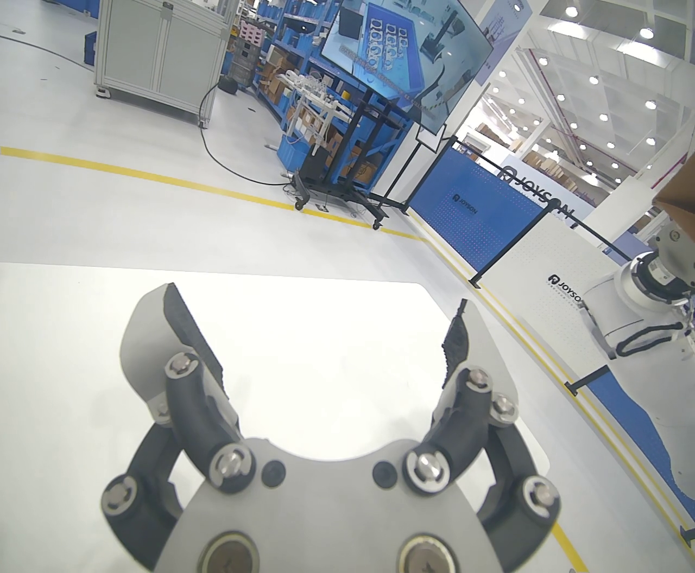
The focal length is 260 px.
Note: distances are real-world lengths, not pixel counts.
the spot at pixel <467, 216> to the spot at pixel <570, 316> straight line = 5.1 ft.
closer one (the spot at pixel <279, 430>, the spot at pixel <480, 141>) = The spot at pixel <279, 430>.
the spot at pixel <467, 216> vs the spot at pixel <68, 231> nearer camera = The spot at pixel <68, 231>.
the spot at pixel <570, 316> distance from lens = 7.9 ft.
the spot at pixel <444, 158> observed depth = 11.3 ft.
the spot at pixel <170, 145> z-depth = 6.6 ft.
